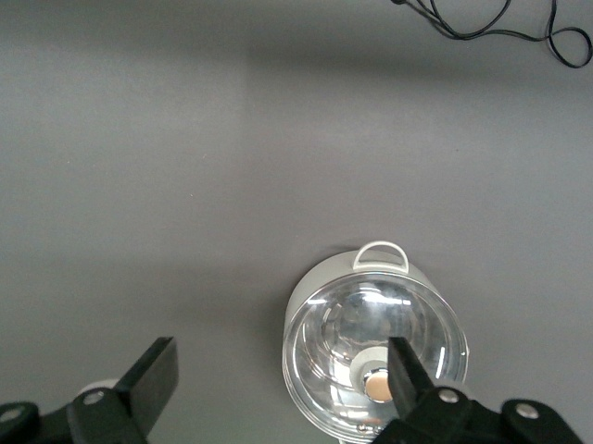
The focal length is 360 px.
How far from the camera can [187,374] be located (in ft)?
2.018

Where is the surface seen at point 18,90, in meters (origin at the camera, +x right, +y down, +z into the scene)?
(-0.441, -0.210, 0.558)

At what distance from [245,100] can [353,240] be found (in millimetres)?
279

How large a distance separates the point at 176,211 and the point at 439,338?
0.446 meters

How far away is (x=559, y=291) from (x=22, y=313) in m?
0.899

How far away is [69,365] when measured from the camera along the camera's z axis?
0.616 m

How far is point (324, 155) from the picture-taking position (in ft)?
1.843

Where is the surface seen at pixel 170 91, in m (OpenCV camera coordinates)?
(-0.200, -0.206, 0.553)

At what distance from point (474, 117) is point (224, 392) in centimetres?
61.3

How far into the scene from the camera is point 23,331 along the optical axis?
23.97 inches

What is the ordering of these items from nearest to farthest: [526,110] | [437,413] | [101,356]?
[437,413], [526,110], [101,356]

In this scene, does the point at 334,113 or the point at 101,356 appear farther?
the point at 101,356

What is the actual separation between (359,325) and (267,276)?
0.571 feet

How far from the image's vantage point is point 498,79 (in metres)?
0.543

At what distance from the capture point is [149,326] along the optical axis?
604 millimetres

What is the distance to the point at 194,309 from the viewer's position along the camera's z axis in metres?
0.599

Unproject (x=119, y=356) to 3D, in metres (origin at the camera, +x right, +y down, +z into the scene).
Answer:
(-0.308, 0.230, 0.613)

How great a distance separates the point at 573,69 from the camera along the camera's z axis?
0.539 m

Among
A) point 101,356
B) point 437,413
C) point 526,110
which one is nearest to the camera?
point 437,413

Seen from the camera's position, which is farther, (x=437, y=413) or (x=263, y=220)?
(x=263, y=220)

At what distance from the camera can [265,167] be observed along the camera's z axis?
566mm

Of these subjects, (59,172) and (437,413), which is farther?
(59,172)

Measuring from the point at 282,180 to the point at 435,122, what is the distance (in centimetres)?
25.4
